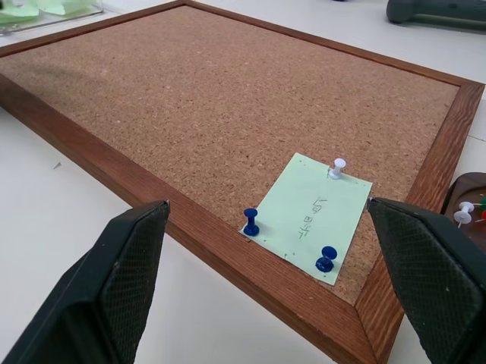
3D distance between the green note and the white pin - 3.6 cm
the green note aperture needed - 5.0 cm
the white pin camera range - 17.3 cm
